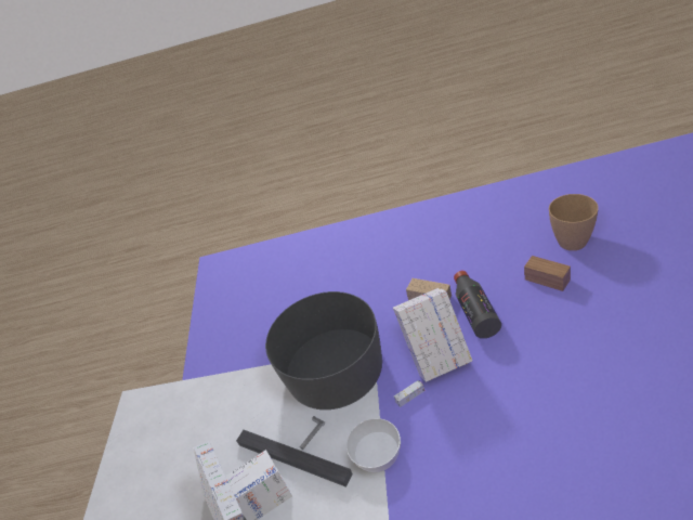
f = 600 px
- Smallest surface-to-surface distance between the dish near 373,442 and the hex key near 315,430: 7.1 centimeters
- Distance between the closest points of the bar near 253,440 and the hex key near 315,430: 0.8 centimeters
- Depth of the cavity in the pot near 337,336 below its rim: 10.1 centimeters
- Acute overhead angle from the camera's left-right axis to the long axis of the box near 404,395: 30°
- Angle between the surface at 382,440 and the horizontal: 0°
